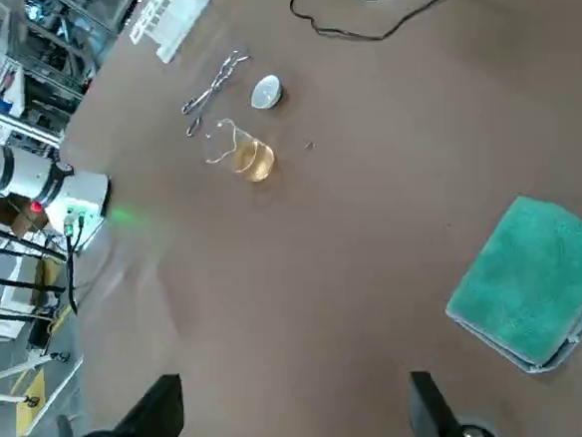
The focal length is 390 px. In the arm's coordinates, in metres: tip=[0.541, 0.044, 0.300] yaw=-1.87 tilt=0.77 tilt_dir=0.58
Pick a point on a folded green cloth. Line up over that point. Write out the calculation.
Folded green cloth: at (538, 280)
Where the gripper would land: (495, 375)
Error right in the image ≈ 0.056 m
Error up in the image ≈ 0.085 m
Image right, in the arm's axes = (cos(yaw), sin(yaw)) = (cos(-1.87), sin(-1.87)) = (-0.295, -0.956)
Image up, in the arm's axes = (-sin(yaw), cos(yaw)) = (0.956, -0.295)
Move = error right * image right + error up * image up = 0.056 * (-0.295, -0.956) + 0.085 * (0.956, -0.295) = (0.065, -0.079) m
Goal = tip + move = (0.541, 0.044) + (0.065, -0.079) = (0.606, -0.035) m
Length of the move = sqrt(0.065^2 + (-0.079)^2) = 0.102 m
Lined up before moving (within 0.02 m)? 0.102 >= 0.02, so no
